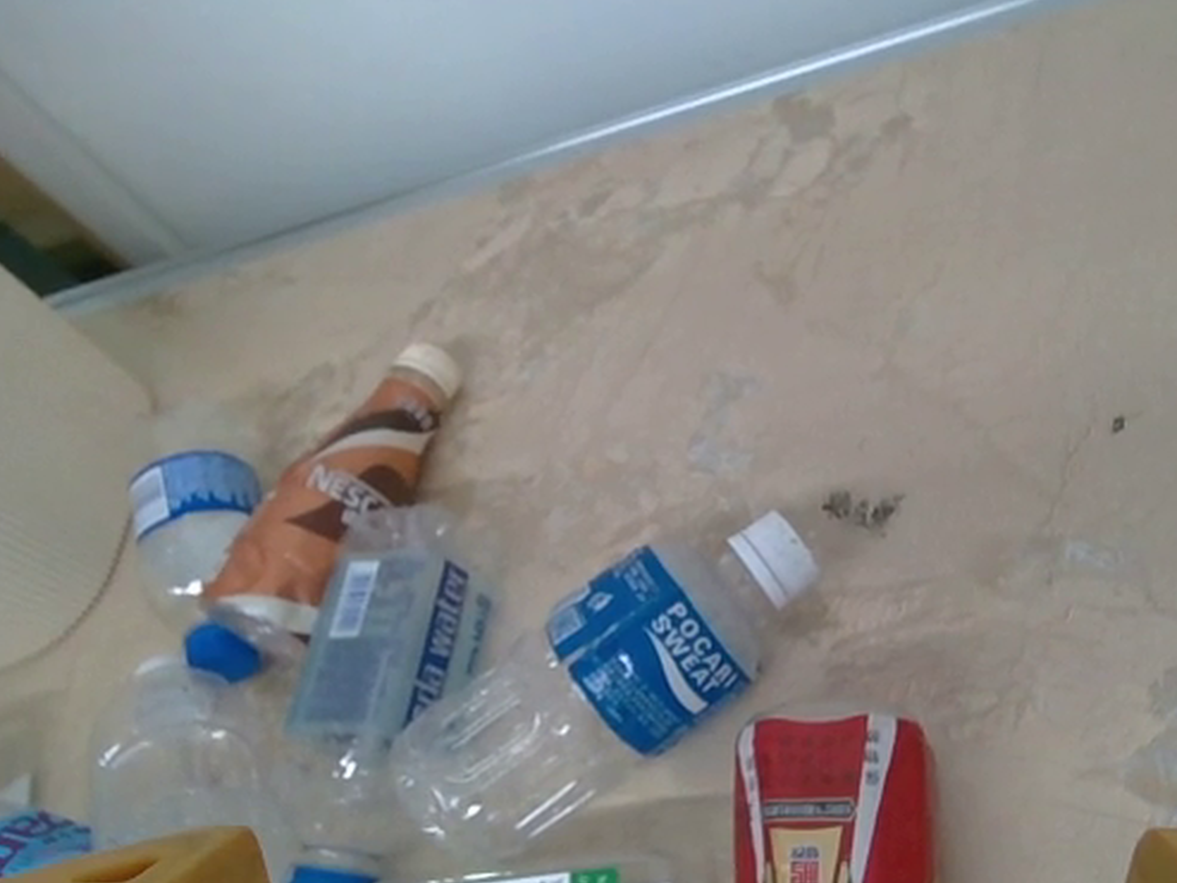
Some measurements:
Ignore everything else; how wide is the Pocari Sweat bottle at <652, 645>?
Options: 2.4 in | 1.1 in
2.4 in
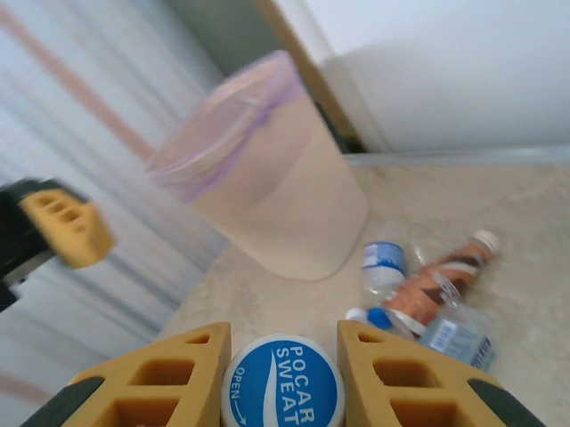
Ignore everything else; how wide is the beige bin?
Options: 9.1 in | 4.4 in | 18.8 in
9.1 in
